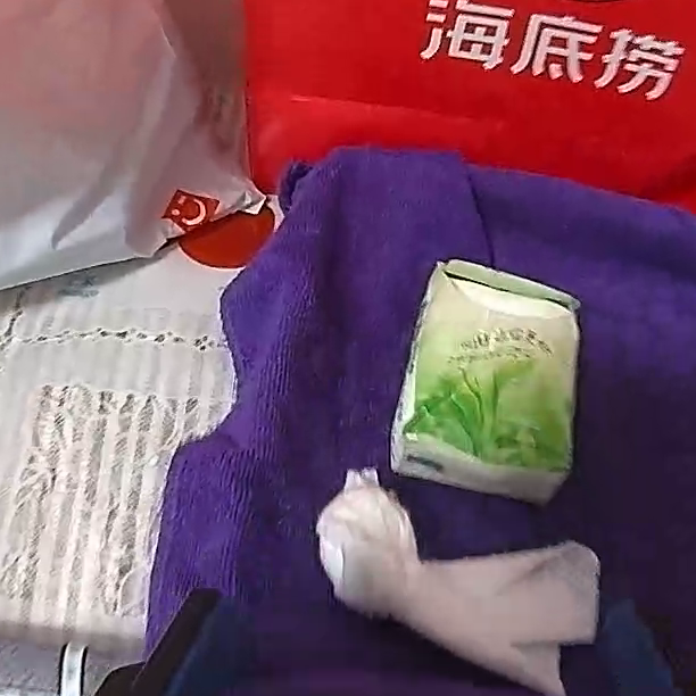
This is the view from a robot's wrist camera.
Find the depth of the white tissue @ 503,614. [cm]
~20 centimetres

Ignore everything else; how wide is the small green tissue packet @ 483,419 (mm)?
~54 millimetres

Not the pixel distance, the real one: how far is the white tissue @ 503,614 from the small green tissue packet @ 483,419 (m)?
~0.06 metres

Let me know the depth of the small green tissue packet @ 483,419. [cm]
~21 centimetres

